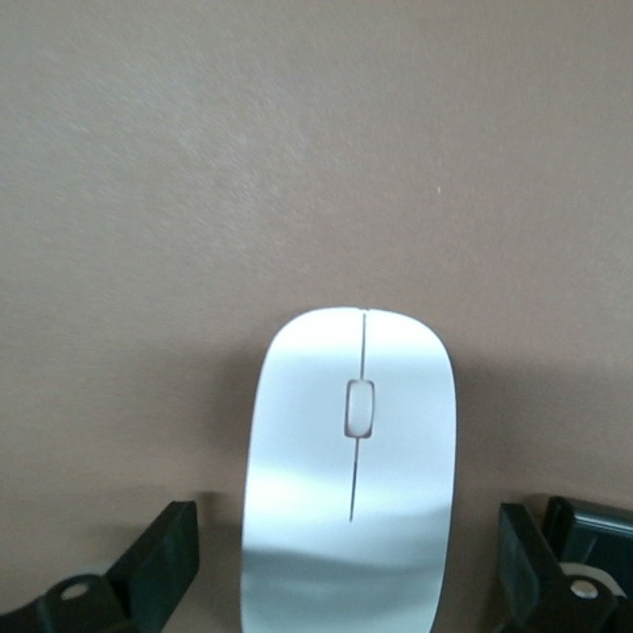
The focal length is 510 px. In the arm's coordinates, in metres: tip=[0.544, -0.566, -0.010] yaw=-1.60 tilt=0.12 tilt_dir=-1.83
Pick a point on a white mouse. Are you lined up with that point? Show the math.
White mouse: pixel (350, 462)
Spot straight below the gripper: (349, 515)
Error right in the image ≈ 0.000 m
Error up in the image ≈ 0.024 m
Image right, in the arm's axes = (cos(yaw), sin(yaw)) = (cos(-1.60), sin(-1.60)) = (-0.029, -1.000)
Image up, in the arm's axes = (-sin(yaw), cos(yaw)) = (1.000, -0.029)
Move = error right × image right + error up × image up = 0.000 × (-0.029, -1.000) + 0.024 × (1.000, -0.029) = (0.024, -0.001) m
Target = tip + move = (0.544, -0.566) + (0.024, -0.001) = (0.568, -0.567) m
Distance to move = √(0.024² + (-0.001)²) = 0.024 m
Lined up (within 0.02 m)? 0.024 ≥ 0.02, so no
